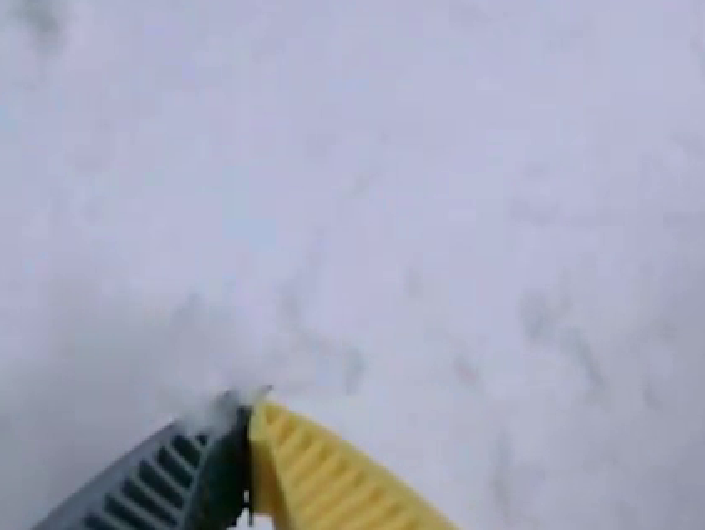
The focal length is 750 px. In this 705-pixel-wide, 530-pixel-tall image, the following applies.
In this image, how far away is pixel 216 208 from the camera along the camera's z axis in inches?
6.09

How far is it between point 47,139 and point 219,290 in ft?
0.158

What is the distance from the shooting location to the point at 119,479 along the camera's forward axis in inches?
3.91

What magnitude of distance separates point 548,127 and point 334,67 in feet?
0.161

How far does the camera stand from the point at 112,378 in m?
0.141

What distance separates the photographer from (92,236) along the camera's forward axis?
14.9 centimetres

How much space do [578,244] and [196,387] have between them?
8.5cm

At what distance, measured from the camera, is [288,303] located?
151 mm

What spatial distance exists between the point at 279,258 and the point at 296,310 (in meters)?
0.011

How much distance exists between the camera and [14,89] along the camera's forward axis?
0.155 metres

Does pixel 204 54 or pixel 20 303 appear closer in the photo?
pixel 20 303

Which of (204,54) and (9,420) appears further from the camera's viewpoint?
(204,54)

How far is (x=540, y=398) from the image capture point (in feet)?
0.503

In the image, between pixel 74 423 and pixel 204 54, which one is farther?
pixel 204 54

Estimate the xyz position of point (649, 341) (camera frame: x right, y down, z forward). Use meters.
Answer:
(0.060, 0.016, 0.160)

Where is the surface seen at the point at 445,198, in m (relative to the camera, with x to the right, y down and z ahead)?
(0.020, -0.014, 0.163)

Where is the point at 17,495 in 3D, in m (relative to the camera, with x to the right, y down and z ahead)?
(-0.061, 0.042, 0.132)

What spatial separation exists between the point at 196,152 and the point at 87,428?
2.37 inches

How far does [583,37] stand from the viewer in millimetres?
181

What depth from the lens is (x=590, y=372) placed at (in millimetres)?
156

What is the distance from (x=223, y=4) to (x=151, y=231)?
0.184 feet
